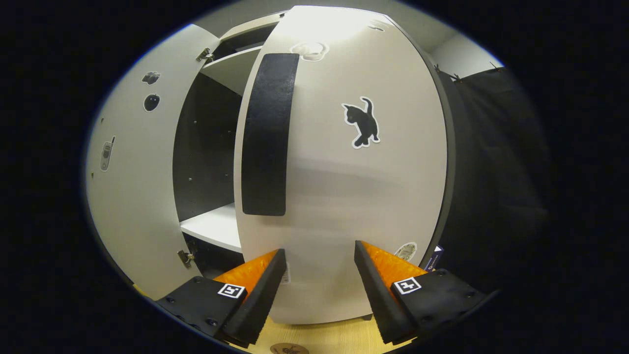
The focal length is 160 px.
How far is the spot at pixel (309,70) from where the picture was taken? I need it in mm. Roughly 123 mm from the viewpoint.
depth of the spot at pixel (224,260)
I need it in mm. About 400 mm.
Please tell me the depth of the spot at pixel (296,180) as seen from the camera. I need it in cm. Roughly 14.0 cm from the viewpoint.
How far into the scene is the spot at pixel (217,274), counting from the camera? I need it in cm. The depth is 32.8 cm.
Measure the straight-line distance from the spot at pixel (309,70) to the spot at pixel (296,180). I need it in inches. About 5.1 in.
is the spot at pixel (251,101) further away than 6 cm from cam yes
